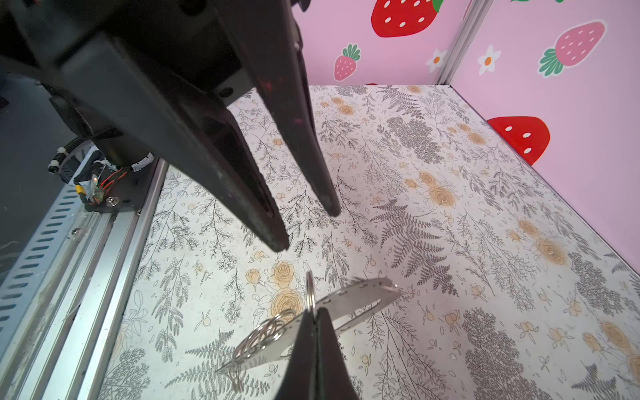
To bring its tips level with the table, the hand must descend 18.6cm.
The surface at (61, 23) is 26.7cm above the table.
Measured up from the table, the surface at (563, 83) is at 12.2cm.
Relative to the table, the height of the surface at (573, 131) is 7.4cm.
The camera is 29.1cm above the table.
